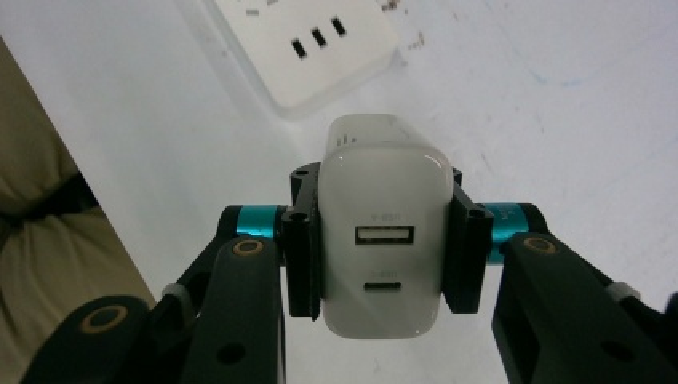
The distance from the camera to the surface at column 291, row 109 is 212 millimetres.
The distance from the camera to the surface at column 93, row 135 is 229 millimetres.
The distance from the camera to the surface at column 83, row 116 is 229 millimetres.
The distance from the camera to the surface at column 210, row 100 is 234 millimetres.
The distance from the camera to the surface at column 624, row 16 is 253 millimetres.
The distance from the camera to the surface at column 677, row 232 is 245 millimetres.
